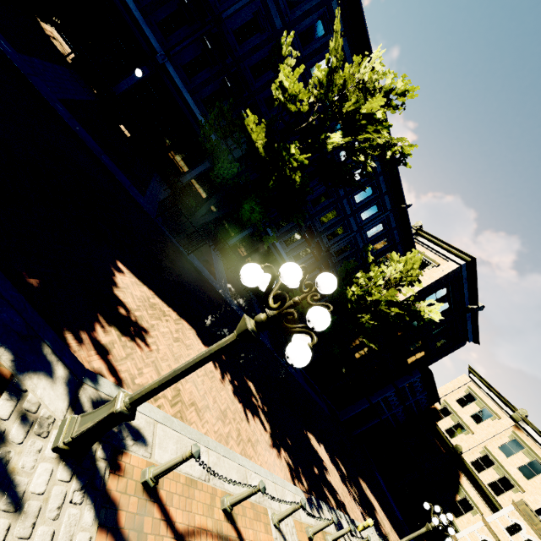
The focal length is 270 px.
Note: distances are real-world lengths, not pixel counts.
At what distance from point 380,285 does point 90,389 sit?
2190cm

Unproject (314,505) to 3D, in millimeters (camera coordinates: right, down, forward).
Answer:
(1434, 7608, 8742)

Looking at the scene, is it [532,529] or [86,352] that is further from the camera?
[532,529]

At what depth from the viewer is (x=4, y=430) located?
275cm

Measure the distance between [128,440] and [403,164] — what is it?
44.3ft

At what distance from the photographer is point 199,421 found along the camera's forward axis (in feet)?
19.7

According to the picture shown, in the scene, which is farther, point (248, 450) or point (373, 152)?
point (373, 152)

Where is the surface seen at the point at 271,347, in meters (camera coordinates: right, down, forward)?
(0.08, 4.61, 16.31)

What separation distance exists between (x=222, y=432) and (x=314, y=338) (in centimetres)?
542

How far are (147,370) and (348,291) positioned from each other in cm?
1162

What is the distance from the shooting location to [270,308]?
9.83 ft

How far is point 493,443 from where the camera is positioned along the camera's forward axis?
2600cm

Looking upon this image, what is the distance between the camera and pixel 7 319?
3385 millimetres

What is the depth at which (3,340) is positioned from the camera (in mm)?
3215

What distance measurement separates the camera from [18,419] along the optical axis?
2904 mm

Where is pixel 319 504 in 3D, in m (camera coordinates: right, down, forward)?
(1.68, 7.93, 9.18)

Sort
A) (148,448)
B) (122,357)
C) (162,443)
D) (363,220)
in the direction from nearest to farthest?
(148,448)
(162,443)
(122,357)
(363,220)

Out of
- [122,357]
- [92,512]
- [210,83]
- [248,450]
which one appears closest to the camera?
[92,512]

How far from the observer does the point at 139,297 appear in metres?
6.61

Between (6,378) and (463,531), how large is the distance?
112ft

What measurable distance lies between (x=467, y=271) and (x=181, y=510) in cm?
2304

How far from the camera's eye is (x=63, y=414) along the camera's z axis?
3.35 m

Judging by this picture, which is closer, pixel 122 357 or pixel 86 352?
pixel 86 352
